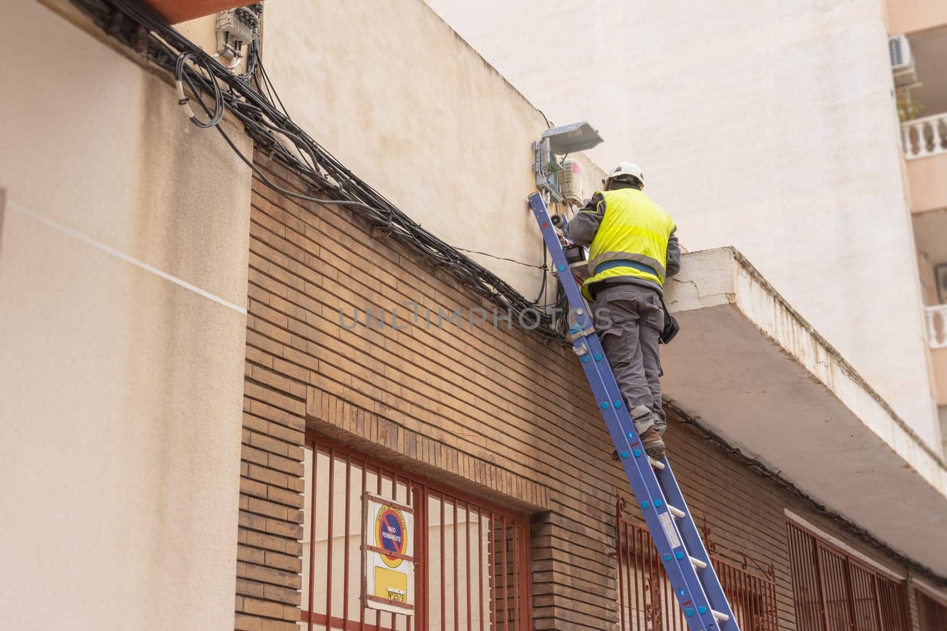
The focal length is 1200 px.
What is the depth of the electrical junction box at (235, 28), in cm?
519.9
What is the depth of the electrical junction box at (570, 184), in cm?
814.8
